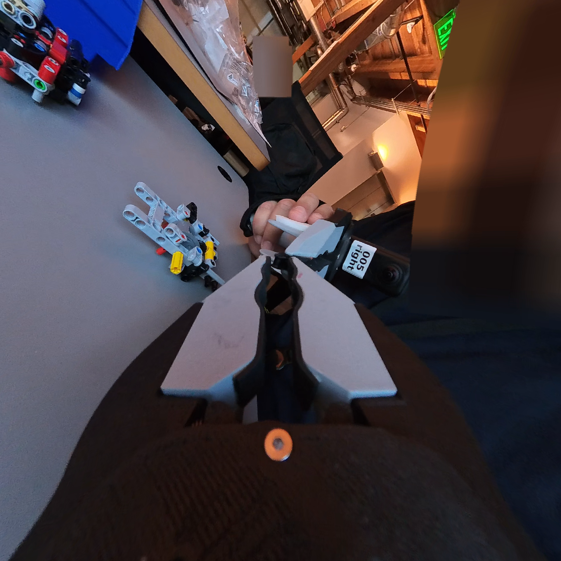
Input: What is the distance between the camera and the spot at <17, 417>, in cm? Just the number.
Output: 8.1
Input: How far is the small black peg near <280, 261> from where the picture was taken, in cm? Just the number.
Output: 14.3
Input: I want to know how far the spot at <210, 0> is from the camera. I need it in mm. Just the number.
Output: 446
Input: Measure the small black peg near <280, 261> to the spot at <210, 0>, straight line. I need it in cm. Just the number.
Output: 61.5
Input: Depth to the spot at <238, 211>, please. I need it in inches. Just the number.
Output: 15.3
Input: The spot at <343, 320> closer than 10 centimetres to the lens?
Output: Yep.
